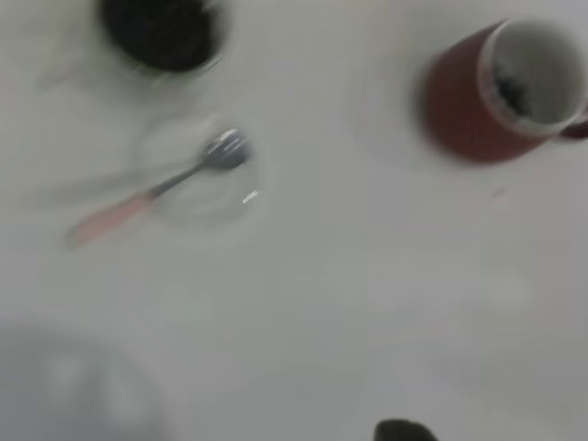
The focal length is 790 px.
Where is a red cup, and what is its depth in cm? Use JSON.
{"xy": [493, 92], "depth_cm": 50.9}
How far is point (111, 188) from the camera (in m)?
0.544
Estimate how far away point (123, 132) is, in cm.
54.8
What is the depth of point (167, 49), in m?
0.510
